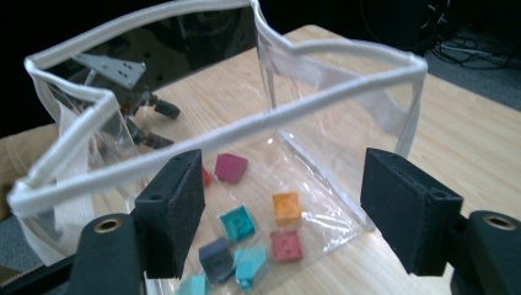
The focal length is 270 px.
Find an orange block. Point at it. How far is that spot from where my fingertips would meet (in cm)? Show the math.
Where the fingertips would meet: pixel (281, 163), depth ≈ 11.2 cm
Orange block: pixel (286, 203), depth ≈ 31.2 cm
Ahead = object depth - fingertip depth = 31.2 - 11.2 = 20.0 cm
Right of the fingertips ≈ 2.2 cm
Down from the fingertips ≈ 5.8 cm
Total distance = sqrt(ahead^2 + right^2 + down^2) = sqrt(20.0^2 + 2.2^2 + 5.8^2) = 20.9 cm
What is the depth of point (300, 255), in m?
0.28
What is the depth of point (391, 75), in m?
0.15
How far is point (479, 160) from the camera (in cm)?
35.1
